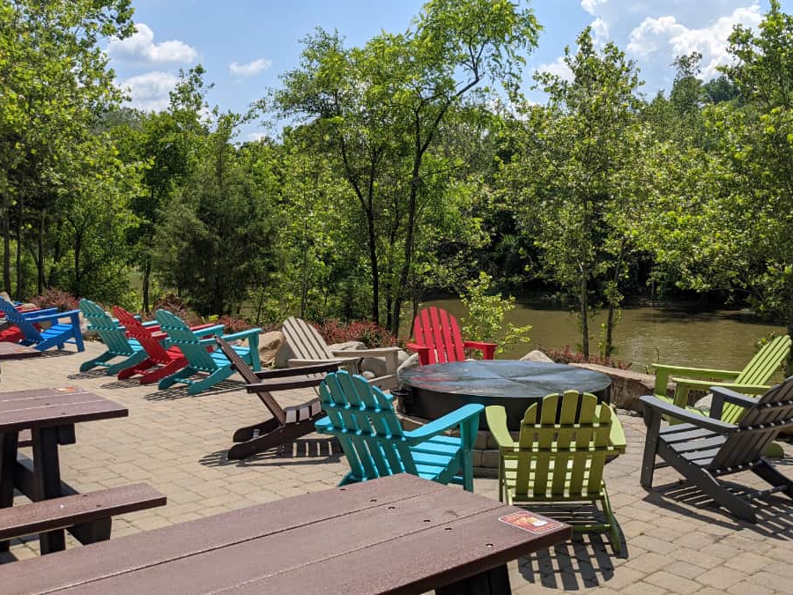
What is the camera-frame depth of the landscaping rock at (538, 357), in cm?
956.2
